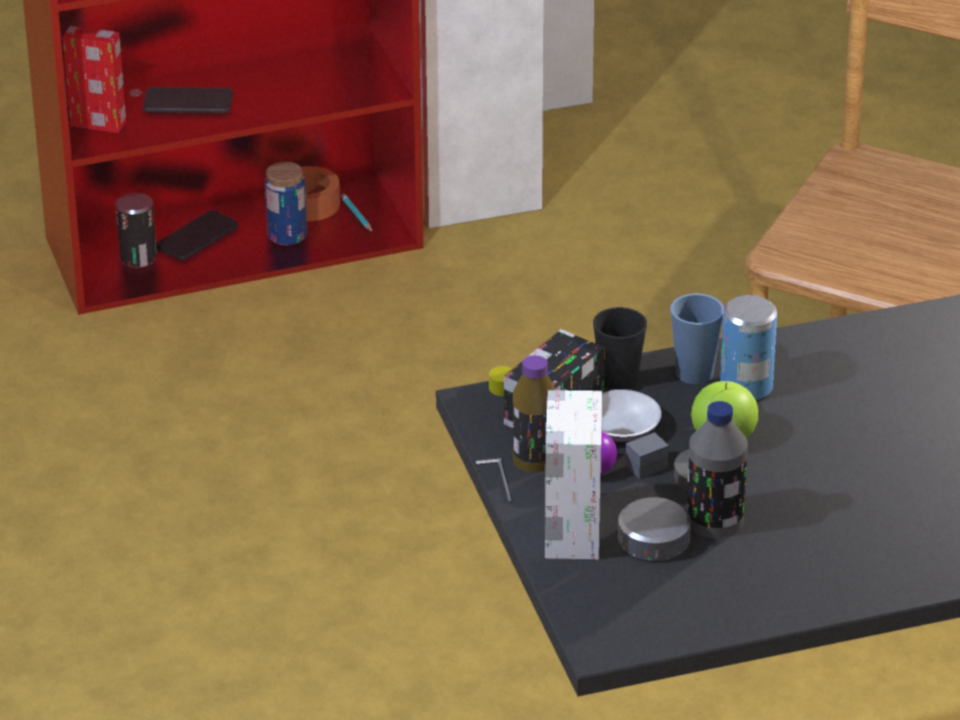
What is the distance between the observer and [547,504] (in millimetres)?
3926

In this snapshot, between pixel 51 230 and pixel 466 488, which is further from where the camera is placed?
pixel 51 230

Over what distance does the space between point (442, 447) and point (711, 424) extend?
1.699 metres

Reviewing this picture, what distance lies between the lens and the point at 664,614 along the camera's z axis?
3891 millimetres

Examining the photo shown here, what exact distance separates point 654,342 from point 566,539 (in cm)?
191.2

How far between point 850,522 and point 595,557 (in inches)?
12.36

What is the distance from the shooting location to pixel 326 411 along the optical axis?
568.5cm

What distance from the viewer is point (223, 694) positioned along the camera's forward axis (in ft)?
16.753

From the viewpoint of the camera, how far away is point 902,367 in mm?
4280

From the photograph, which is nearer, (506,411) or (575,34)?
(506,411)

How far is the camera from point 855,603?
3905 mm

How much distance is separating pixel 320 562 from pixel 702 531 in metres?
1.457

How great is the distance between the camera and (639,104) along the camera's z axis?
6477mm

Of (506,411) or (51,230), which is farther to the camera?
(51,230)

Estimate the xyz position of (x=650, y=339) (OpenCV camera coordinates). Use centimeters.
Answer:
(29.6, -3.6, 584.9)

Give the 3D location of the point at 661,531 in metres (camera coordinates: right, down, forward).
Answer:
(0.213, 0.201, 3.958)

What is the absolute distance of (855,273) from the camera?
204.61 inches
